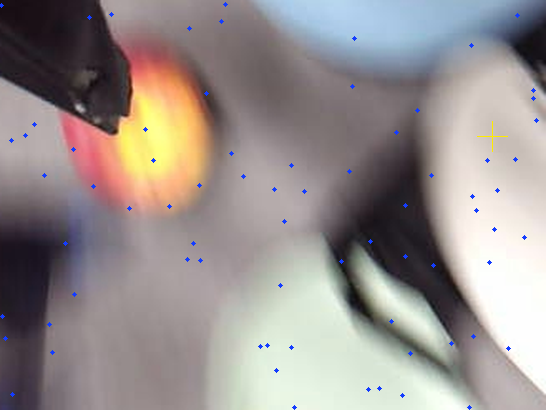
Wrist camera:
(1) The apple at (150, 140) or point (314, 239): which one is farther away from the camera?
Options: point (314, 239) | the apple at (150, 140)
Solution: point (314, 239)
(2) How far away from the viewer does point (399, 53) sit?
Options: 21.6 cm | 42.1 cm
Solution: 42.1 cm
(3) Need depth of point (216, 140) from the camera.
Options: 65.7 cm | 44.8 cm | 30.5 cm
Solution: 44.8 cm
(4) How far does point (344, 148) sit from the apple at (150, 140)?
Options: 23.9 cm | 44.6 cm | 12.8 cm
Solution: 12.8 cm
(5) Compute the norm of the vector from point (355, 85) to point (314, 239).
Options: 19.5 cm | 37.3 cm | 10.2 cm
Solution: 10.2 cm
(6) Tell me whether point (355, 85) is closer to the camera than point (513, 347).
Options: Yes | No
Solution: No
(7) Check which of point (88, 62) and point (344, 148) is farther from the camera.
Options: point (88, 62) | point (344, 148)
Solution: point (344, 148)
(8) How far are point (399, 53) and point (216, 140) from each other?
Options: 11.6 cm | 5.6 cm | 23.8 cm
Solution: 11.6 cm
